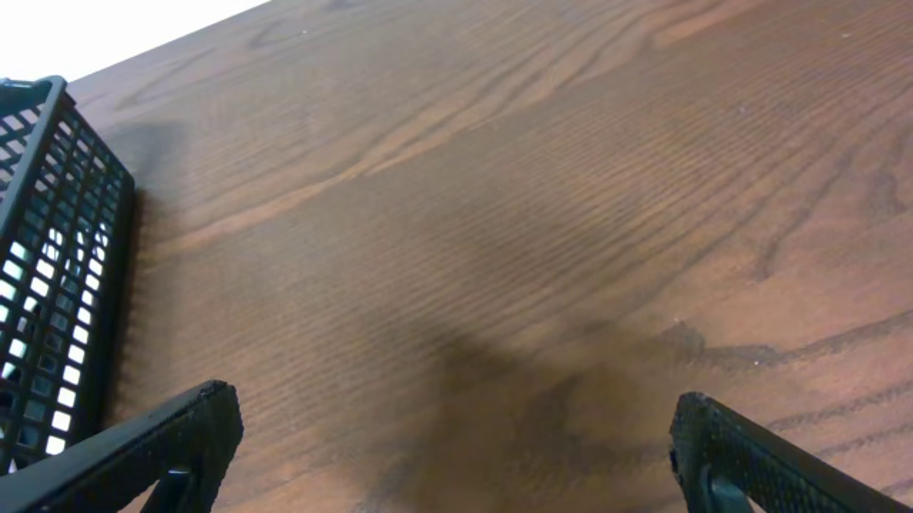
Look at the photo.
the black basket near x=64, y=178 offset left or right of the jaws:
Left: 233 mm
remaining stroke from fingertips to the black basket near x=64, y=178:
195 mm
